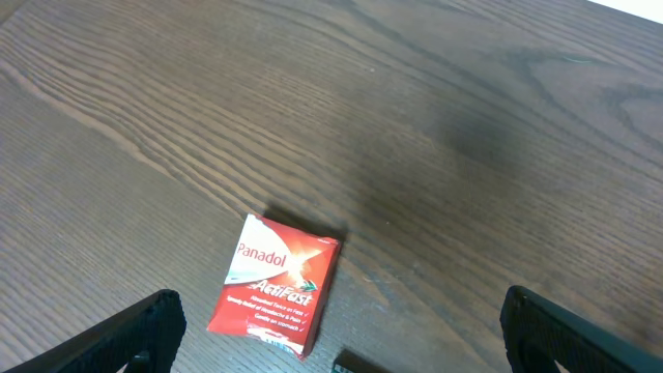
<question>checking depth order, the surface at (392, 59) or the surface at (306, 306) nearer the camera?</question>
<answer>The surface at (306, 306)</answer>
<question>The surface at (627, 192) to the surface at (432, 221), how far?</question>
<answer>6.2 inches</answer>
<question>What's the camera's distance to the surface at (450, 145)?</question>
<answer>11.5 inches</answer>
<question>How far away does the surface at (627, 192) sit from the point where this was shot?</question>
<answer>10.6 inches</answer>
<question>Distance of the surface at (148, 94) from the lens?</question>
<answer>13.1 inches</answer>
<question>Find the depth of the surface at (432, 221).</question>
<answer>10.7 inches</answer>
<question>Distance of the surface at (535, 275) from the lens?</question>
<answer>10.0 inches</answer>
